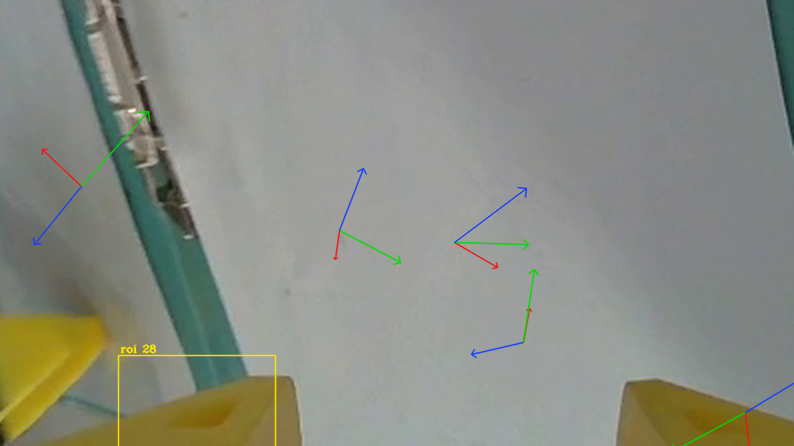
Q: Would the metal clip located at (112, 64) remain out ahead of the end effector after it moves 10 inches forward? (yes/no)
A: no
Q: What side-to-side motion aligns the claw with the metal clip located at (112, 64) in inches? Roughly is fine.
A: left by 5
